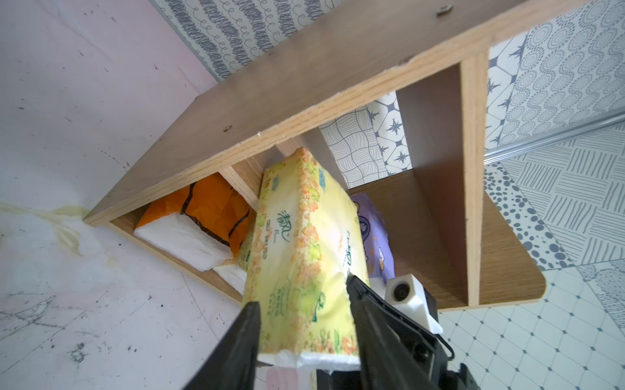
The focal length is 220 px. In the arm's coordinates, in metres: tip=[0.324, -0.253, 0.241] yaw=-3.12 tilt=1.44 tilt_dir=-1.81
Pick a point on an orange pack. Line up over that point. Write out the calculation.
Orange pack: at (206, 202)
Going straight down, the gripper lands at: (46, 365)
Offset right in the image ≈ 0.007 m
Offset up in the image ≈ 0.120 m
Image right, in the arm's axes = (cos(yaw), sin(yaw)) = (cos(-3.12), sin(-3.12)) = (-1.000, -0.022)
Image up, in the arm's axes = (-sin(yaw), cos(yaw)) = (0.022, -1.000)
Move = offset right × image right + offset up × image up = 0.007 × (-1.000, -0.022) + 0.120 × (0.022, -1.000) = (-0.004, -0.120) m
Target = tip + move = (0.324, -0.253) + (-0.004, -0.120) = (0.320, -0.373) m
Length of the move = √((-0.004)² + (-0.120)²) = 0.120 m
Lined up before the move (within 0.02 m)? 0.120 ≥ 0.02, so no
